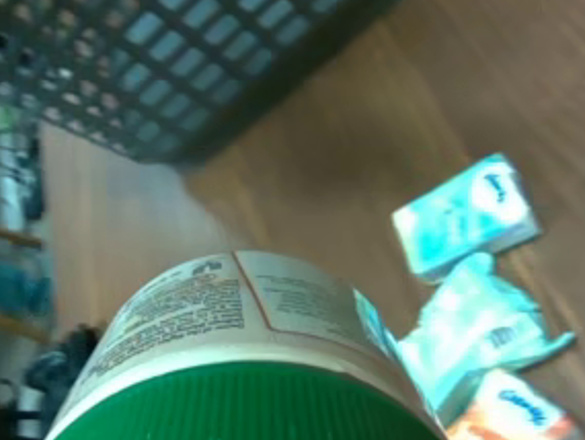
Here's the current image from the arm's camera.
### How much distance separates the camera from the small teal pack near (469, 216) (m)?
0.392

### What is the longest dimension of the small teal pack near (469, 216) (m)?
0.075

